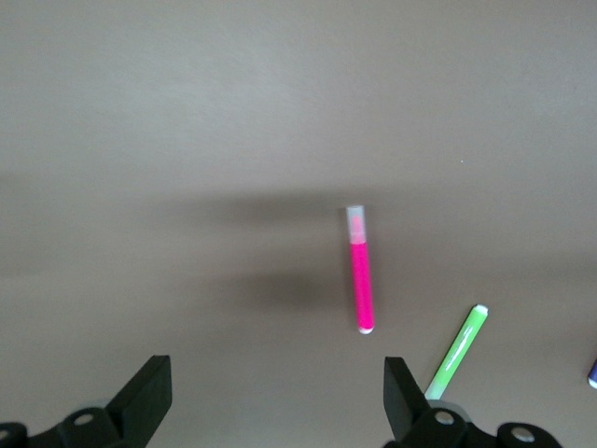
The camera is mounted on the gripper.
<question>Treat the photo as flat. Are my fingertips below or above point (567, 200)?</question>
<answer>In the photo, the fingertips are below point (567, 200).</answer>
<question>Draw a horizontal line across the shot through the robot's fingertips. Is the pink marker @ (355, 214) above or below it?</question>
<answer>The pink marker @ (355, 214) appears above the robot's fingertips in the shot.</answer>
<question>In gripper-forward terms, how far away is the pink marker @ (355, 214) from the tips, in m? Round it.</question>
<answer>Roughly 0.19 m ahead of the tips.</answer>
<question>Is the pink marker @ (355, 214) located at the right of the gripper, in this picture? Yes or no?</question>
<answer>Yes</answer>
